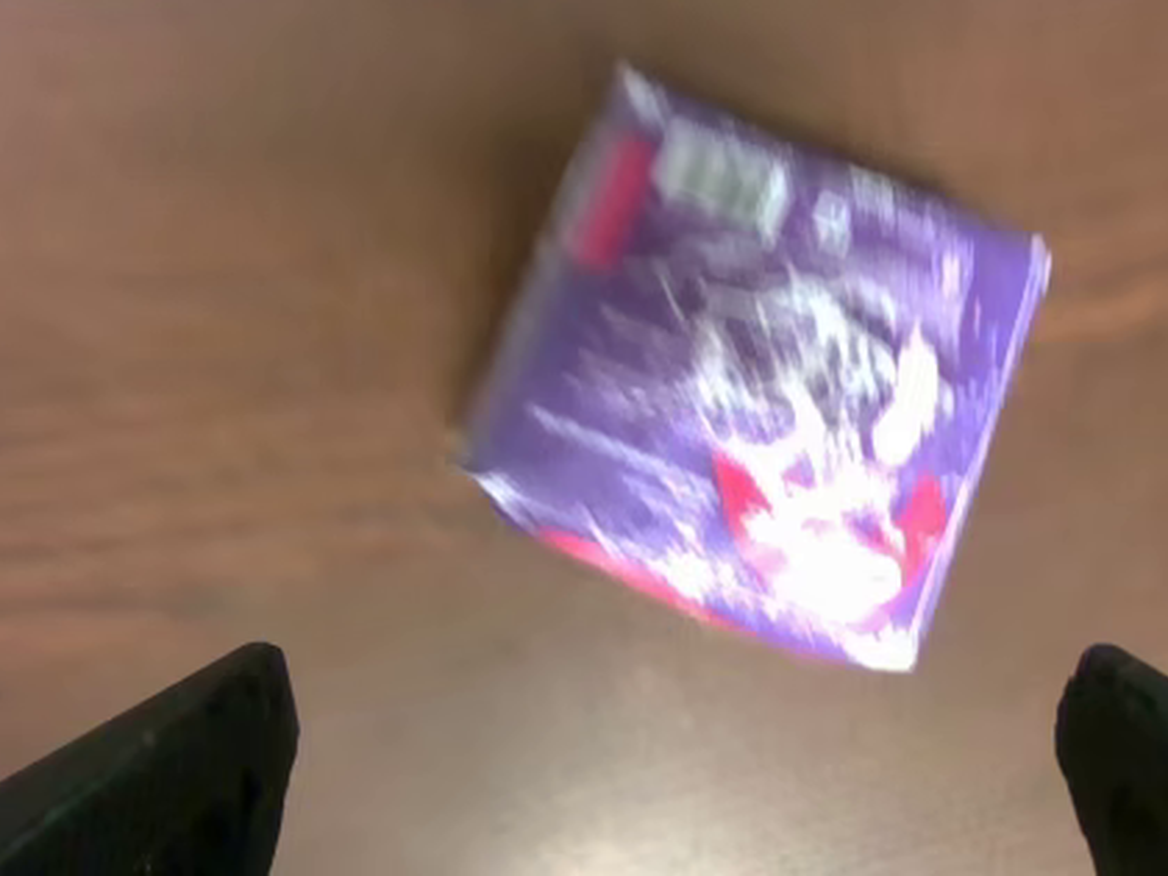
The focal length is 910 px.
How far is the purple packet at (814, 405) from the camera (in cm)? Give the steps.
True size ≈ 12.6 cm
Edges: (525, 286), (980, 474)
Size in the image = sqrt((980 - 525)^2 + (474 - 286)^2) = 492 px
Depth = focal length * true size / size in the image = 910 * 12.6 / 492 = 23.3 cm
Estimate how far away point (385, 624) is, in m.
0.265
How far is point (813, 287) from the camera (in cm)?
22.9
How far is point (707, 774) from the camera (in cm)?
26.5
